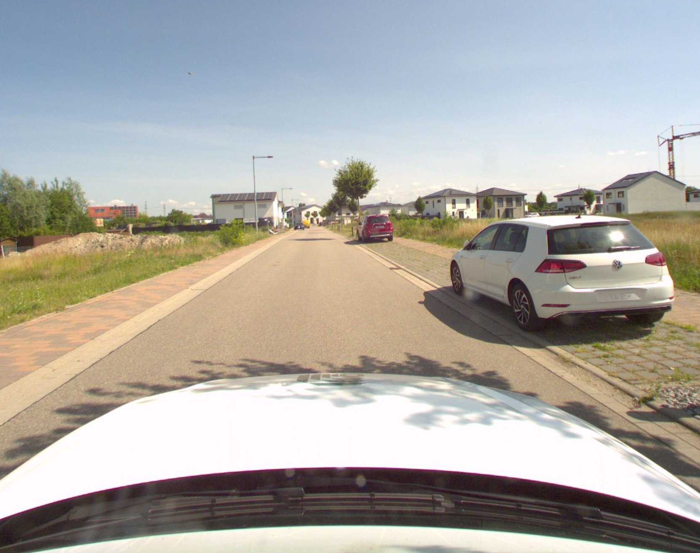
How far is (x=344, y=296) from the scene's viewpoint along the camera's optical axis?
27.1 ft

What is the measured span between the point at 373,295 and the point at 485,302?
2.13m

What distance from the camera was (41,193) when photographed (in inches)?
1942

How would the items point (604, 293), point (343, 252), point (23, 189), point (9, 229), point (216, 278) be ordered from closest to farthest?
point (604, 293)
point (216, 278)
point (343, 252)
point (9, 229)
point (23, 189)

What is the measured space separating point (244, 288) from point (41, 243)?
51.2 m

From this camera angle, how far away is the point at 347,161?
3097cm

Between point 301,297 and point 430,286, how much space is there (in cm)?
302

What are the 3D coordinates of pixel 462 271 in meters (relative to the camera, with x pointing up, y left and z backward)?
(0.11, -2.11, -7.92)

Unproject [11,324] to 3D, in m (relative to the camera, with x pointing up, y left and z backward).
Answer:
(-0.72, 5.08, -6.04)

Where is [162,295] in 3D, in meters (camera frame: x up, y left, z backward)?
(-0.37, 3.87, -8.40)

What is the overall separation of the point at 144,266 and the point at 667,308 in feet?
42.3

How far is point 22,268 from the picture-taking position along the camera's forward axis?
18.3 meters

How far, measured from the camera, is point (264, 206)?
250ft

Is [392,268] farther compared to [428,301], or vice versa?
[392,268]

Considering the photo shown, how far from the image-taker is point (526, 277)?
5.50m

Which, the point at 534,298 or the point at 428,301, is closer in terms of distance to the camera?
the point at 534,298

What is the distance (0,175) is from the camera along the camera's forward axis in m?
51.0

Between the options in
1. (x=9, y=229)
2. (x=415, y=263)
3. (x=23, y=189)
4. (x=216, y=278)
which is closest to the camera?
(x=216, y=278)

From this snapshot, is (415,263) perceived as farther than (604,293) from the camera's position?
Yes

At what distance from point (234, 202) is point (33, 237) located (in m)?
34.4

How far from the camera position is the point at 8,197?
5077 cm

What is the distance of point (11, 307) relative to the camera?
20.7 feet

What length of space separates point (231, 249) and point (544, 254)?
1816 cm
